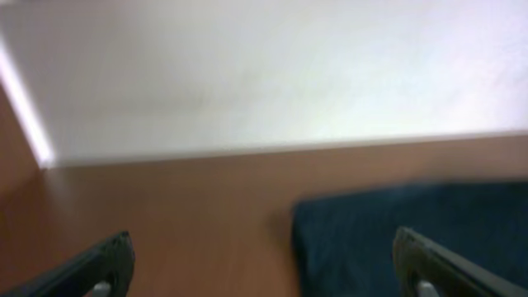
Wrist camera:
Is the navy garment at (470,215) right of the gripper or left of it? Right.
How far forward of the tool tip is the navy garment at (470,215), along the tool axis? About 9.0in.
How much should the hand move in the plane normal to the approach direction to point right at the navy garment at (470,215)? 11.6in right, 7.1in down.
